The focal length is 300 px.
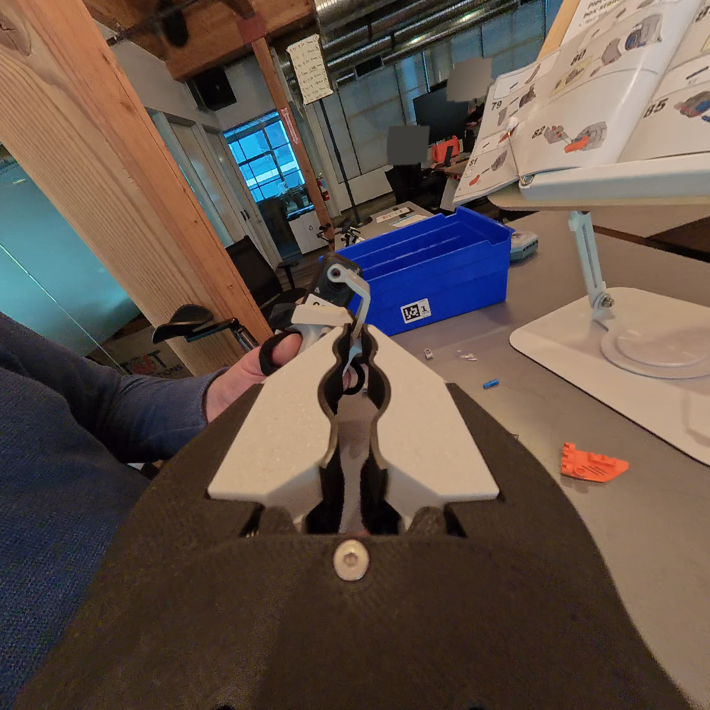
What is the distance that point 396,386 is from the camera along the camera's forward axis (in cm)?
9.4

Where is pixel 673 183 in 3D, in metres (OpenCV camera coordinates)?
(0.190, -0.102, 0.178)

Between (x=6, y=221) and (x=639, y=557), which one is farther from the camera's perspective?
(x=6, y=221)

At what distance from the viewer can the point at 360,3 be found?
3.28 m

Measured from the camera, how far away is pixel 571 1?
0.27 m

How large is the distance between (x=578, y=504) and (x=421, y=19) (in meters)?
6.76

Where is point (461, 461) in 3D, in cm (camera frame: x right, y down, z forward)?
(2.5, 2.5, 7.1)

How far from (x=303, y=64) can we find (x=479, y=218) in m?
2.46

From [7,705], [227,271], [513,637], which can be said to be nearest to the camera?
[513,637]

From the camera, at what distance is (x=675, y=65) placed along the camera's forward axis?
19.1cm

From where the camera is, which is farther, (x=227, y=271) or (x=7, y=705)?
(x=227, y=271)

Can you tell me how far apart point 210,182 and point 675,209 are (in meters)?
5.08

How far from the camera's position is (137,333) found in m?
2.51

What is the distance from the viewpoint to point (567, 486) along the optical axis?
22.1 centimetres

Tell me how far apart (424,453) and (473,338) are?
1.157 feet

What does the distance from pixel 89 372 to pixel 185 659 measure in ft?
1.36

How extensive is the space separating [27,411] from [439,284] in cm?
42.8

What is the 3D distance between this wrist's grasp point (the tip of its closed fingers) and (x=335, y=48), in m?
6.27

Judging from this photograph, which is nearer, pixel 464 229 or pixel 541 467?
pixel 541 467

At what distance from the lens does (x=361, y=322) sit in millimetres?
156

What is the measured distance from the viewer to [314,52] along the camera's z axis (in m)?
2.03

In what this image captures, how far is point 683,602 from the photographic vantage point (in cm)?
15.9

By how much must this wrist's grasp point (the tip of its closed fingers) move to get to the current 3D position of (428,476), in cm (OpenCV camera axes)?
(1.6, 4.2, -8.5)

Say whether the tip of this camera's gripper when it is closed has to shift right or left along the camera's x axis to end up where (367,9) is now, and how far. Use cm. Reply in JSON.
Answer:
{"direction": "right", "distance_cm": 13.8}

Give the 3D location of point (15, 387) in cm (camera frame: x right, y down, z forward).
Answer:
(-25.3, 2.4, 22.2)

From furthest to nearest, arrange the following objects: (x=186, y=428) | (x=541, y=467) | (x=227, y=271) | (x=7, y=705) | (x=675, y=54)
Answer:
(x=227, y=271) > (x=186, y=428) > (x=675, y=54) > (x=7, y=705) > (x=541, y=467)

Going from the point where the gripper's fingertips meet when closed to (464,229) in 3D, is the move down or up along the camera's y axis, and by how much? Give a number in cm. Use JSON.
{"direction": "up", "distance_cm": 21.1}
